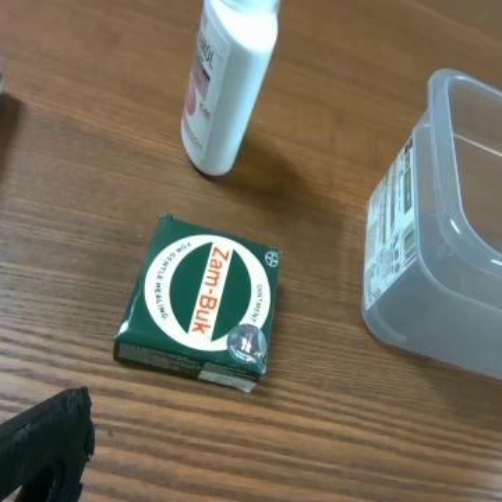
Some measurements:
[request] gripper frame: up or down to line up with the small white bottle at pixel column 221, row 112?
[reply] Shift up.
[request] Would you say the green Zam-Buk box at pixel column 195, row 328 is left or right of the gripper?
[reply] Pretty sure it's left.
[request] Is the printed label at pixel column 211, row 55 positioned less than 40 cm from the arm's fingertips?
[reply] Yes.
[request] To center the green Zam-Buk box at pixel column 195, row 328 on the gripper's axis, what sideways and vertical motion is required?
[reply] It's 4.8 cm to the left and 3.9 cm down in the gripper's frame.
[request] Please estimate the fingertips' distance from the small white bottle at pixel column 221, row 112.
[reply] I estimate 17.7 cm.
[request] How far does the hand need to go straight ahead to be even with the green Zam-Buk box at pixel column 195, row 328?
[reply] 8.4 cm along the approach axis.
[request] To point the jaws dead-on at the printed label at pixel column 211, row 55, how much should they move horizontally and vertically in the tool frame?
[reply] The alignment correction needed for the printed label at pixel column 211, row 55 in the gripper frame is 4.7 cm to the left and 6.2 cm up.
